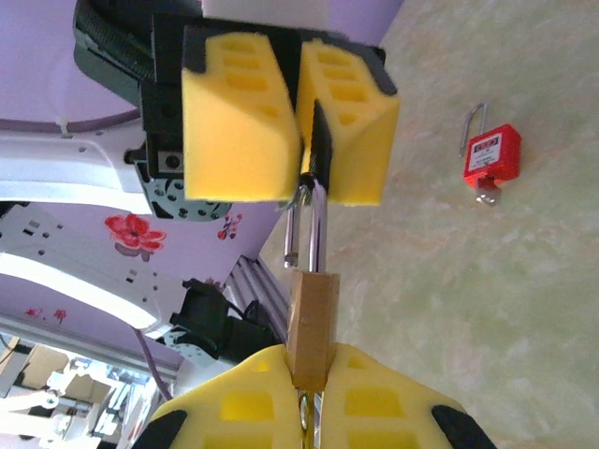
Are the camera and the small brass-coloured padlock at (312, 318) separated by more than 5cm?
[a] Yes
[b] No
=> [a] Yes
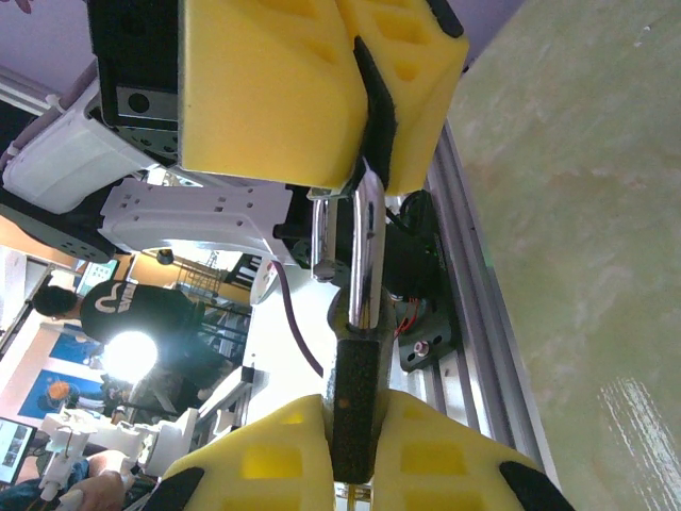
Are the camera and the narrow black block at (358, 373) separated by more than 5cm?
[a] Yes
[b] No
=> [a] Yes
